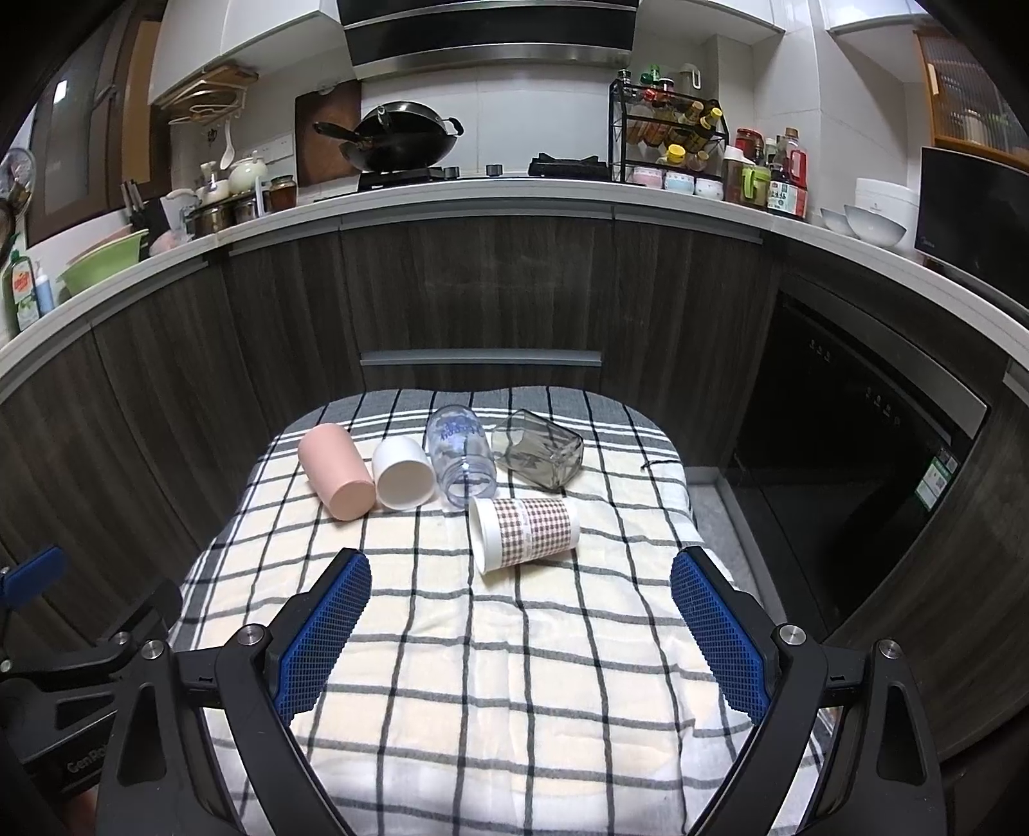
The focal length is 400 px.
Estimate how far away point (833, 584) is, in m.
0.53
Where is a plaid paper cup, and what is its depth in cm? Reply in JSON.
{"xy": [523, 532], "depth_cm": 33.9}
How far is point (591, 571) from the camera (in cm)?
36.3
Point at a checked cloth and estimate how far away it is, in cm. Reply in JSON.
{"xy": [515, 644], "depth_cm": 30.1}
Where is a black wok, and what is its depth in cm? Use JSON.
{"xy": [402, 139], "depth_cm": 73.7}
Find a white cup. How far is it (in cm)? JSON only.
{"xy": [402, 474], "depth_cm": 40.7}
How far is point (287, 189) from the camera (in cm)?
97.9
